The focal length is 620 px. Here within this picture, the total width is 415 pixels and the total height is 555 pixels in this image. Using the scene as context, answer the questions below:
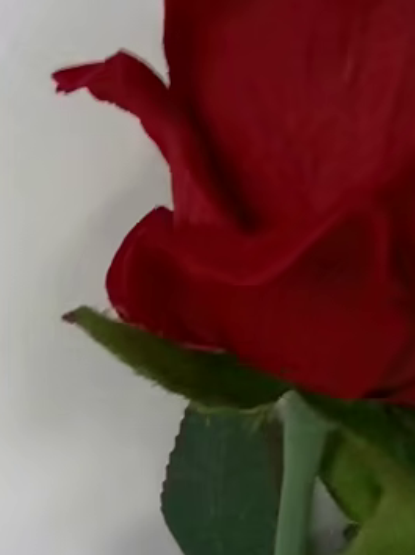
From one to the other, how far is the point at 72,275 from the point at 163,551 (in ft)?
0.218

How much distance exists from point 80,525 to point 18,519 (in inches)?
0.61

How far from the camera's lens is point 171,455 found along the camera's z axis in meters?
0.133

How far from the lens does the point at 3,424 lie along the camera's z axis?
0.142 meters

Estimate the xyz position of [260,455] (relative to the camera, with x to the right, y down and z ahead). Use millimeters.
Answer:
(11, 37, 126)

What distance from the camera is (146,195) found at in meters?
0.133

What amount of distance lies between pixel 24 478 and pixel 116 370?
35 mm

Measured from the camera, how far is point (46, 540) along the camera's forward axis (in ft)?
0.468

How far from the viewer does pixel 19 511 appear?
5.63 inches

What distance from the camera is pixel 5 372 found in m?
0.141

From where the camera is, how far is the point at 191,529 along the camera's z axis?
131mm

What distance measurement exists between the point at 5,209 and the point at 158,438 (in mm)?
62

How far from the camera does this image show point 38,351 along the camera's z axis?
0.140 m

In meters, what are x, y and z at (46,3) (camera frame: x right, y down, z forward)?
(-0.035, -0.059, 0.134)

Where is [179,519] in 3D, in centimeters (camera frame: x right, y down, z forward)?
(-0.6, 5.3, 13.2)

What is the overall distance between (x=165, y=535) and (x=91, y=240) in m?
0.069

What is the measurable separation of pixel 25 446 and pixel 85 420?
16mm

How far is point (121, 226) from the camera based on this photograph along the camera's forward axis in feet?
0.442
